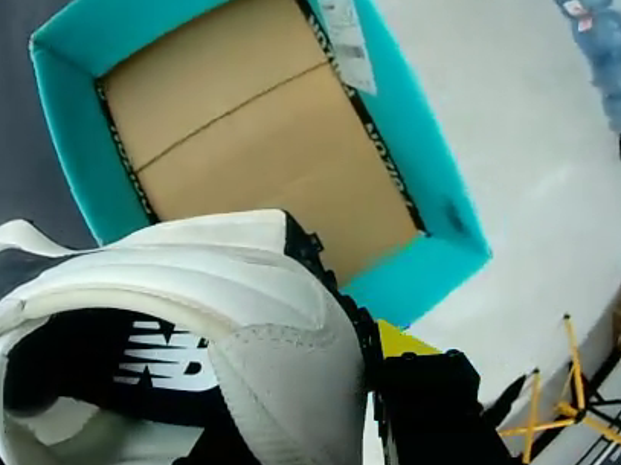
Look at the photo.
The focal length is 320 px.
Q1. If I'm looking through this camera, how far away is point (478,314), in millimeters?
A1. 1395 mm

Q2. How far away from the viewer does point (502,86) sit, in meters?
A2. 1.243 m

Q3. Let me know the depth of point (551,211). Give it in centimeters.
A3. 140.1 cm

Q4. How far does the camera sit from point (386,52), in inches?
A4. 9.4 in

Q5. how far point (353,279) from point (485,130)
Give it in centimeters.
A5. 124.5 cm

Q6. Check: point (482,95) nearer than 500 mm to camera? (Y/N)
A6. N

